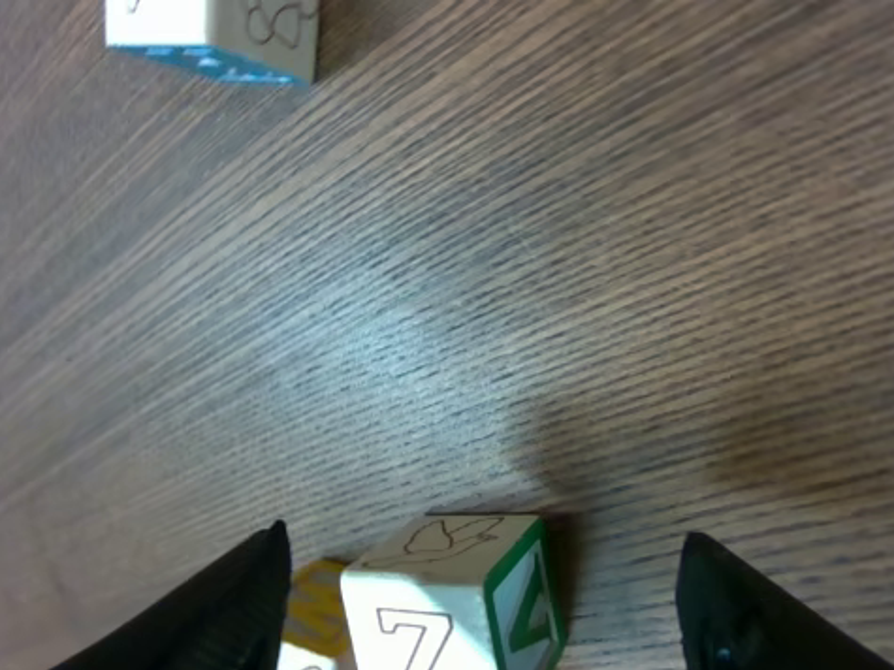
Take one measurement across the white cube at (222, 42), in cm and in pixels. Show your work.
Actual size ≈ 4.0 cm
Edge pixels: (106, 42), (315, 42)
Apparent size = 315 − 106 = 209 px
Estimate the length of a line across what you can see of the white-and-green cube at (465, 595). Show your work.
Actual size ≈ 4.1 cm
Edge pixels: (343, 595), (554, 595)
Apparent size = 554 − 343 = 211 px
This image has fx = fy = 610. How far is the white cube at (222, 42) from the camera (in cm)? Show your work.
Distance from the camera = focal length × actual size / apparent size = 610 × 4.0 / 209 = 11.7 cm
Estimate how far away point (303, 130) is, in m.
0.139
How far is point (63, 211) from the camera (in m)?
0.182
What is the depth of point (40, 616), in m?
0.219
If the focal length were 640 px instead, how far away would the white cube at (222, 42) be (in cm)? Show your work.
Distance from the camera = focal length × actual size / apparent size = 640 × 4.0 / 209 = 12.2 cm
